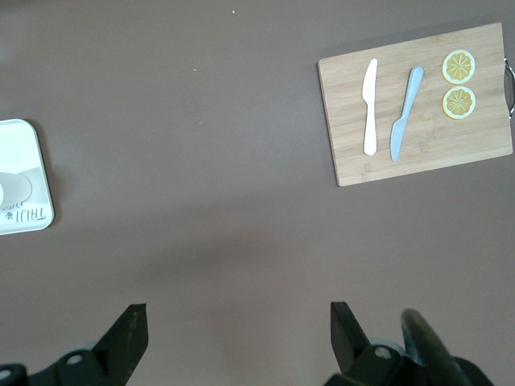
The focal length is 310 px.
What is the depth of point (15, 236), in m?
0.63
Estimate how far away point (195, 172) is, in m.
0.61
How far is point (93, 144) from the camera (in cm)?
60.5
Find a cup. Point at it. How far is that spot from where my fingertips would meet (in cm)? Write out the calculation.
Where the fingertips would meet: pixel (238, 307), depth ≈ 16.4 cm
Cup: pixel (14, 185), depth ≈ 57.7 cm
Ahead = object depth − fingertip depth = 57.7 − 16.4 = 41.3 cm
Right of the fingertips ≈ -44.7 cm
Down from the fingertips ≈ -7.7 cm
Straight-line distance = √(ahead² + right² + down²) = √(41.3² + (-44.7)² + (-7.7)²) = 61.3 cm
